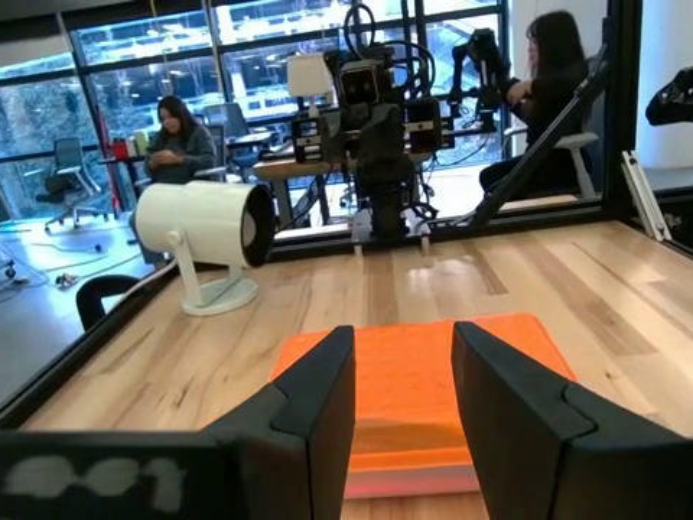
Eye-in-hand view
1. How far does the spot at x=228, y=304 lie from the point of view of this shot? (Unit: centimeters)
62.2 cm
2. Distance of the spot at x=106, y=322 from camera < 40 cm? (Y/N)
N
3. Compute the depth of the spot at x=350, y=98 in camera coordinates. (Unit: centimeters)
57.9 cm
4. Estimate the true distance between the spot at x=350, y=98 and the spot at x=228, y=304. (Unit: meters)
0.305 m
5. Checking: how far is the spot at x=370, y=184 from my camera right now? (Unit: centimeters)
72.1 cm
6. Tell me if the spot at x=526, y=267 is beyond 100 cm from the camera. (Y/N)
N
